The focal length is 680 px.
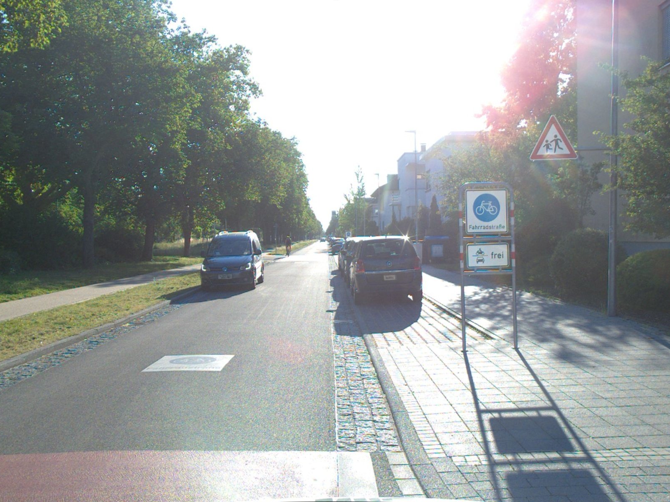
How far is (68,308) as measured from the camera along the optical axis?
50.1 feet

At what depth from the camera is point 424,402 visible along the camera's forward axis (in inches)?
258

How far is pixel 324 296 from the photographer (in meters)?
19.1

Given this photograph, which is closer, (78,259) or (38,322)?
(38,322)

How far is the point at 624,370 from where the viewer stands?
302 inches

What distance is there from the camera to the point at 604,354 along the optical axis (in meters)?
8.66

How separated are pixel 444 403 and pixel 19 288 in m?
16.0

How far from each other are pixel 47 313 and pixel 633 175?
11.7 m

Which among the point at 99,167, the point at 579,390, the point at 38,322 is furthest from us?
the point at 99,167

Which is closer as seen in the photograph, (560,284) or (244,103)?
(560,284)

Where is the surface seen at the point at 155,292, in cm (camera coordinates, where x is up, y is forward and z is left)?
(-119, 2045, 542)

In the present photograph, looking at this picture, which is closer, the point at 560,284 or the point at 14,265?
the point at 560,284

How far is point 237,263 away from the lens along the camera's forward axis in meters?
22.0

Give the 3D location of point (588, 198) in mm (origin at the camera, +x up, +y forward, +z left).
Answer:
(1382, 18885, -7063)

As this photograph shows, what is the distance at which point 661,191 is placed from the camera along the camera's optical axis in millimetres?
10135

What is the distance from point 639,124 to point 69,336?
9.97 meters

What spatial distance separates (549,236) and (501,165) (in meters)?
3.09

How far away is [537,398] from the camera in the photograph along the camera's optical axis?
659 cm

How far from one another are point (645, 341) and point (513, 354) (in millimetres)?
1948

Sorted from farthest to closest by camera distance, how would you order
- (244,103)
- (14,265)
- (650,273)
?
(244,103)
(14,265)
(650,273)

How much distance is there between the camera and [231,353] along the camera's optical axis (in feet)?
31.9

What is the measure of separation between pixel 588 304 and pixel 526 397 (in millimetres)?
7687

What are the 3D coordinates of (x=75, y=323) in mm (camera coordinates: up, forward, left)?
(-1351, 13293, 5105)
